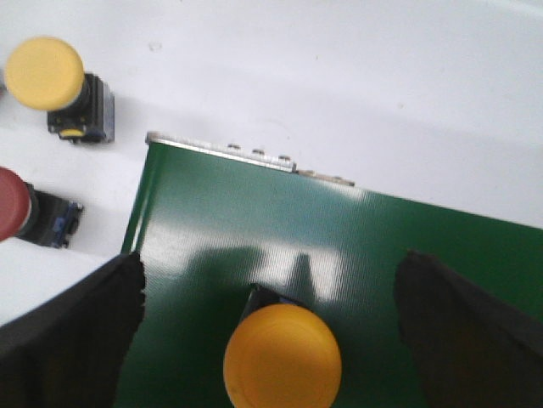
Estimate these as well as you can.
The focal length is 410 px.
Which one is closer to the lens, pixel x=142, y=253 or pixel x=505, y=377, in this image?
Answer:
pixel x=505, y=377
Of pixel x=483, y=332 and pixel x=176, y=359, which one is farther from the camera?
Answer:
pixel x=176, y=359
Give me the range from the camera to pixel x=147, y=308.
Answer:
20.2 cm
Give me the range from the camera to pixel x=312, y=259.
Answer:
21.3 cm
